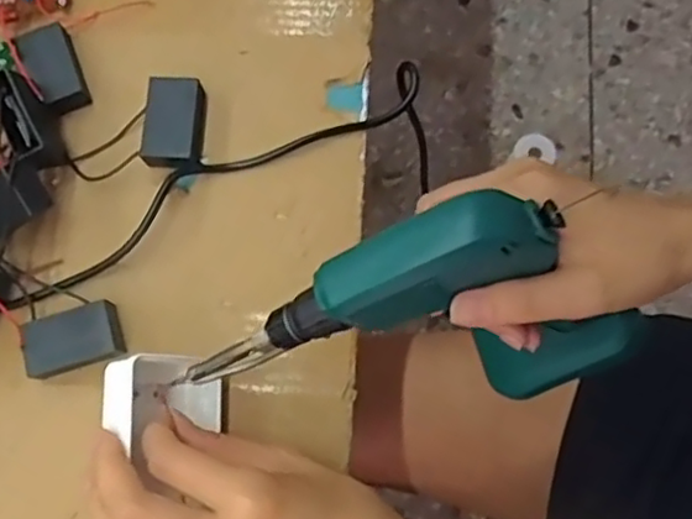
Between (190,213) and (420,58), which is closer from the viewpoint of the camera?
(190,213)

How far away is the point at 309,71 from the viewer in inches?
17.10

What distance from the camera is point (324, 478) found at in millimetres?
345

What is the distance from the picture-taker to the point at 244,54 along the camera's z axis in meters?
0.437

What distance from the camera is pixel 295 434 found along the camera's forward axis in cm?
38.9

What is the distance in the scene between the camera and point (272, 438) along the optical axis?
1.272 feet

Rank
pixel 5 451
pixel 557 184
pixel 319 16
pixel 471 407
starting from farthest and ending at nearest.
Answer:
pixel 471 407 → pixel 319 16 → pixel 5 451 → pixel 557 184

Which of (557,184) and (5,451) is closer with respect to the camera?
(557,184)

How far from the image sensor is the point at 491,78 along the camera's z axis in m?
1.204

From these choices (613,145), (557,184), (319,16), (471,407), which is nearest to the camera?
(557,184)

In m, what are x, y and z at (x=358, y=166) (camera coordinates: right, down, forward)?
(0.007, -0.052, 0.417)

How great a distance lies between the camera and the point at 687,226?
1.089 feet

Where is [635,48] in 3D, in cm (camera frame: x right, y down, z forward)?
(46.6, -33.9, 119.5)

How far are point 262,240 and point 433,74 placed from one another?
851 mm

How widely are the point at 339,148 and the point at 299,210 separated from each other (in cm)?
4.2

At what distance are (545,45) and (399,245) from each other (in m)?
1.035

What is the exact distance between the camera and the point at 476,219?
11.11 inches

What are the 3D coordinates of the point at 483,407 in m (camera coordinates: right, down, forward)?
(0.092, 0.099, 0.498)

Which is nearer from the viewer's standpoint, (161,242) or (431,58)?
(161,242)

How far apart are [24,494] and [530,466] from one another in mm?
319

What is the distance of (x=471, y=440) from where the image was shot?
506 mm

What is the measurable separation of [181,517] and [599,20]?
1.152 meters

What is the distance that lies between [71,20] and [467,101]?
84.3cm
